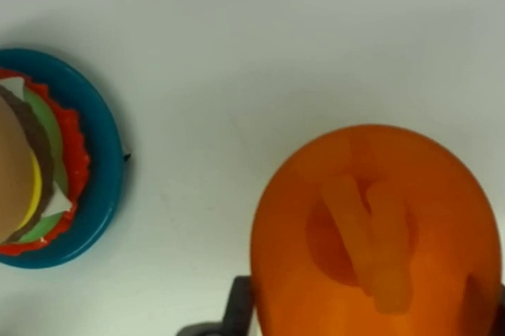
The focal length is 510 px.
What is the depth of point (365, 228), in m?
0.142
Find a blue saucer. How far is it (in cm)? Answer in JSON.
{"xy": [72, 91], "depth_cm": 22.2}
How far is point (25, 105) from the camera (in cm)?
20.1
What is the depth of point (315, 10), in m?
0.211
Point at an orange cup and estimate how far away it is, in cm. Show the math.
Position in the image: (376, 237)
Endpoints: (251, 269), (500, 269)
Span in the image = 500 - 251 = 249 px
Actual span ≈ 7.0 cm
Distance = focal length × actual span / span in the image = 510 × 7.0 / 249 = 14.3 cm
